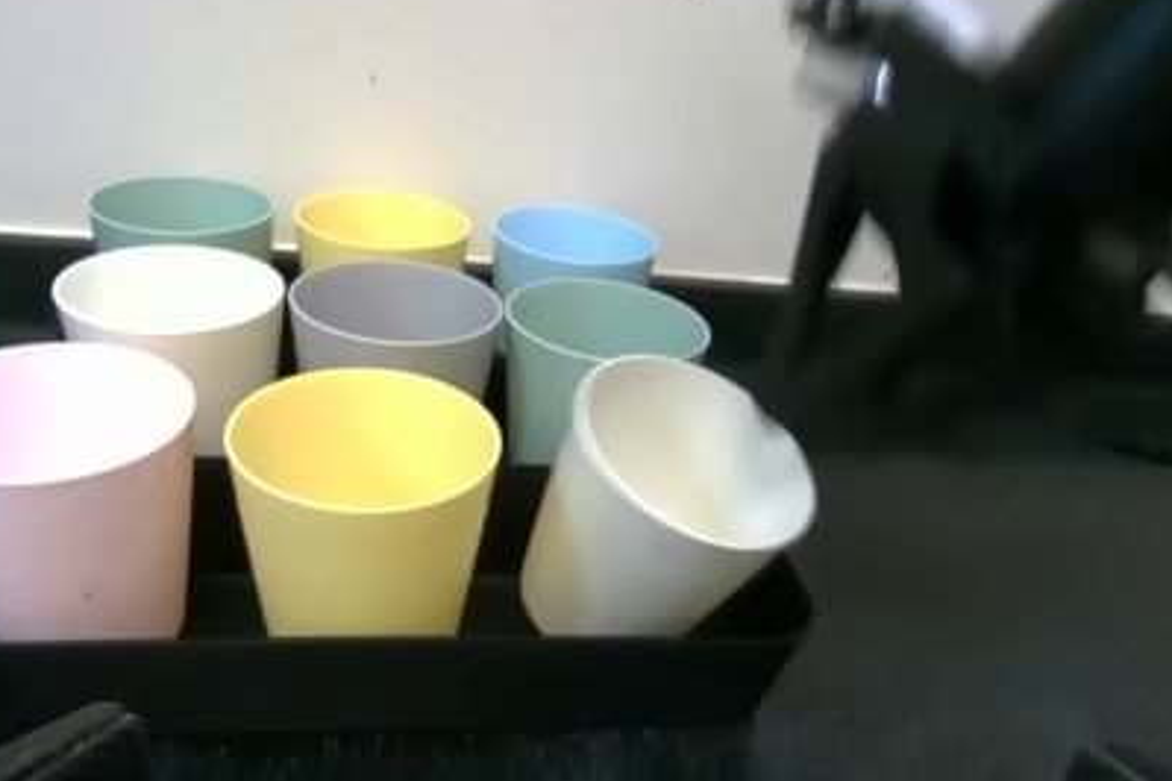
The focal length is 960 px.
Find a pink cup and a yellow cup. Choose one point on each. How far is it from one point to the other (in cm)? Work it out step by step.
Pink cup: pixel (39, 433), depth ~ 27.4 cm
Yellow cup: pixel (359, 441), depth ~ 29.8 cm
Gap across the image ~ 8.8 cm
Depth gap = 29.8 - 27.4 = 2.4 cm
Total distance = sqrt(gap across the image**2 + depth gap**2) = sqrt(8.8**2 + 2.4**2) = 9.1 cm
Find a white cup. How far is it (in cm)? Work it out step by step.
Location: (679, 488)
Opposite edges: (639, 631), (719, 376)
Apparent span = sqrt((719 - 639)**2 + (631 - 376)**2) = 267 px
True span ~ 8.3 cm
Depth = focal length * true span / apparent span = 960 * 8.3 / 267 = 29.8 cm
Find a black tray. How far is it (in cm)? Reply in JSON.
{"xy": [230, 679], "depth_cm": 25.9}
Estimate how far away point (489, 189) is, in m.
0.476
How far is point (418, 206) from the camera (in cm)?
45.1
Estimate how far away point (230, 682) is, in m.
0.260
